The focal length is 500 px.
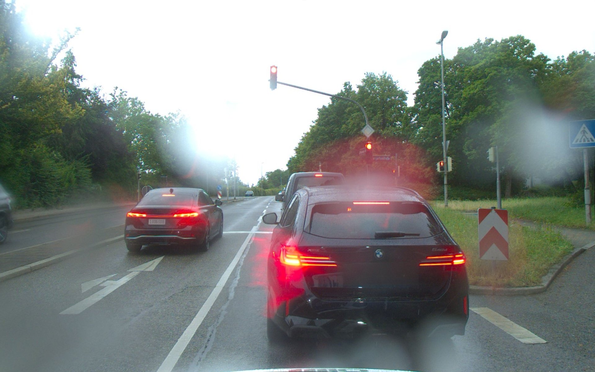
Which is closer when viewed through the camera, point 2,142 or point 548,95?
point 548,95

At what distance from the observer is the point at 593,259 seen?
10006 mm

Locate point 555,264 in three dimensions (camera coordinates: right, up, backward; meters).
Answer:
(3.97, -1.21, -7.83)

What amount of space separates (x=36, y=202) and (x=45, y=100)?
20.0 ft

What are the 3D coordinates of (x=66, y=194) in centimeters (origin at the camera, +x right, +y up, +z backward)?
(-1531, -70, -3246)

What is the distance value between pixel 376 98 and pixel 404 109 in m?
3.89

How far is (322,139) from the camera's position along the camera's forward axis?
66637mm

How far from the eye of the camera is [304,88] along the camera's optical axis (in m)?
19.8

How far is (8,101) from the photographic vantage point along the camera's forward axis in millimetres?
25980

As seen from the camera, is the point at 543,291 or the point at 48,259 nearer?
the point at 543,291

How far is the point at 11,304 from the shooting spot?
21.8ft

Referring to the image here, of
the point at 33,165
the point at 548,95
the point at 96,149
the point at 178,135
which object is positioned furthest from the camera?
the point at 178,135

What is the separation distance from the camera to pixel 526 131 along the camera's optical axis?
20335mm

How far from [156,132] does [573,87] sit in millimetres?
59018

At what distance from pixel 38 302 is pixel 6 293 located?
2.76ft

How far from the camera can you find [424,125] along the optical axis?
188 feet

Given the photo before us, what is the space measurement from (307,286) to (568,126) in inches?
585

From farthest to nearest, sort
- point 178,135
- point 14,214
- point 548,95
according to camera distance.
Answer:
1. point 178,135
2. point 548,95
3. point 14,214

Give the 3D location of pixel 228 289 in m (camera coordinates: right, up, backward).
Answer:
(-1.10, -1.51, -7.49)

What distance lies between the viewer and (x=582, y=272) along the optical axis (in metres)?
8.53

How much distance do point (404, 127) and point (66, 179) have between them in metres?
33.9

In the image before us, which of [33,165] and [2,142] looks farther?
[33,165]

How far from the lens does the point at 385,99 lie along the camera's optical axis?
58.8 m
